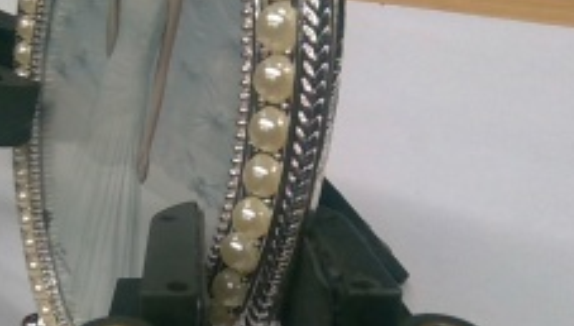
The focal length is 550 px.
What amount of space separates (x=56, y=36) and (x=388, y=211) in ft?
0.489

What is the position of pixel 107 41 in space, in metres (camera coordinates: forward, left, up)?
(0.133, 0.044, 0.030)

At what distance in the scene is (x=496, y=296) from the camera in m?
0.204

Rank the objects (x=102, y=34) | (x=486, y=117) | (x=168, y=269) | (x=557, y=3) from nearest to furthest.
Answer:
1. (x=168, y=269)
2. (x=102, y=34)
3. (x=486, y=117)
4. (x=557, y=3)

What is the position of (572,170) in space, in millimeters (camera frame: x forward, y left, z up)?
(258, -120, -4)

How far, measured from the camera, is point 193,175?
111mm

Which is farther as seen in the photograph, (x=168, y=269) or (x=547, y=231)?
(x=547, y=231)

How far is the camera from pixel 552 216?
0.236 m

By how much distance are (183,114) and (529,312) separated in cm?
14.9

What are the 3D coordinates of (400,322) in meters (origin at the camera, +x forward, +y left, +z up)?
(0.076, -0.015, -0.022)

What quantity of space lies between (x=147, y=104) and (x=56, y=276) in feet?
0.242

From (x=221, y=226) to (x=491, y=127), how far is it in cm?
22.1

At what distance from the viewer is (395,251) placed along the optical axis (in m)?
0.221

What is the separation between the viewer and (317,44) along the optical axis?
0.286 ft

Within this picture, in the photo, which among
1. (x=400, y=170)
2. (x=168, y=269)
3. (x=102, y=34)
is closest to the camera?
(x=168, y=269)

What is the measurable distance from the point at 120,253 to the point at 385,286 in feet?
0.271

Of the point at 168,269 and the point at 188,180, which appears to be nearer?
the point at 168,269

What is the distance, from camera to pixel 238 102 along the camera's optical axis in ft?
0.318

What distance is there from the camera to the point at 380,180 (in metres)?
0.255

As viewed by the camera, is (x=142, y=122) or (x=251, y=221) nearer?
(x=251, y=221)

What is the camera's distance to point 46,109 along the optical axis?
160 mm

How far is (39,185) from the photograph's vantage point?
16.3cm

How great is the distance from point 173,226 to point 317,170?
2.6 centimetres
